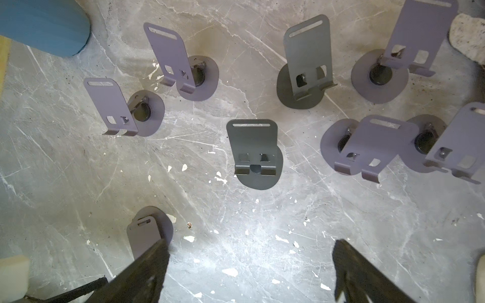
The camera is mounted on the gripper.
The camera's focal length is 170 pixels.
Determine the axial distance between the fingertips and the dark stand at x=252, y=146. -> Approx. 13.2 cm
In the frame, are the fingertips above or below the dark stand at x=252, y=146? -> Below
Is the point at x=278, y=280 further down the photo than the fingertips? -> Yes
